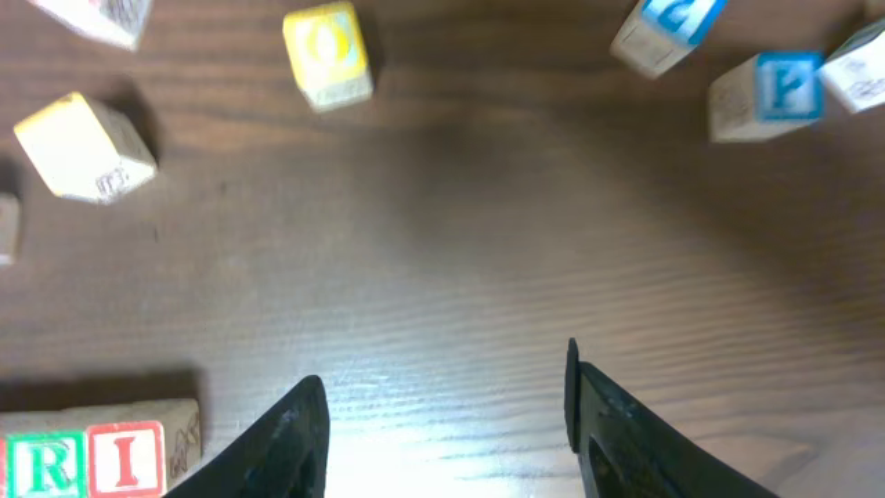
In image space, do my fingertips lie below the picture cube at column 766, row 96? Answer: Yes.
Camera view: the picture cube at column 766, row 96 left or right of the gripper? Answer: Right.
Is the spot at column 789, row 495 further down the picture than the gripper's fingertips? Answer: Yes.
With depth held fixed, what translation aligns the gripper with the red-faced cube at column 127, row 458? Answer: 12.4 centimeters left, 7.9 centimeters down.
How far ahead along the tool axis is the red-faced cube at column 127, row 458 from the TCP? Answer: About 5.4 centimeters.
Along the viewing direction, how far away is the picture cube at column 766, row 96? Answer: About 19.3 centimeters.
